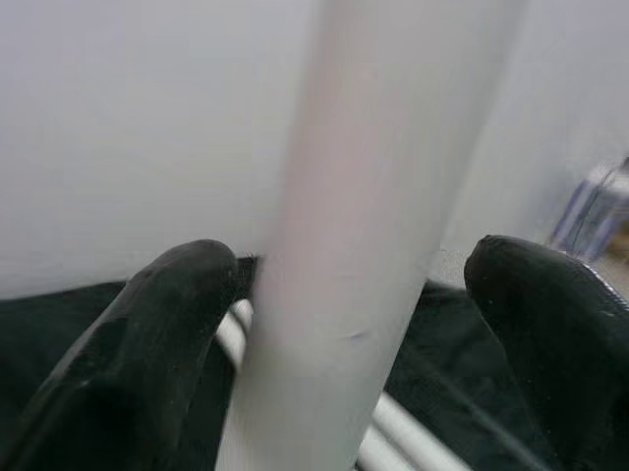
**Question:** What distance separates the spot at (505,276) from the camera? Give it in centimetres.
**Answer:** 8.4 cm, roughly.

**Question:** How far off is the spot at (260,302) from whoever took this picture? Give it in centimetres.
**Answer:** It's 9.4 cm away.

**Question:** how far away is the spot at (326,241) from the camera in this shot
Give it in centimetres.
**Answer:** It's about 8.0 cm away.

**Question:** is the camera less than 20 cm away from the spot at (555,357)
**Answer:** yes

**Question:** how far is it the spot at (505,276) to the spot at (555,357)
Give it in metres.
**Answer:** Approximately 0.021 m.

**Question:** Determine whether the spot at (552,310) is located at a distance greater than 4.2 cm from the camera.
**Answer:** yes

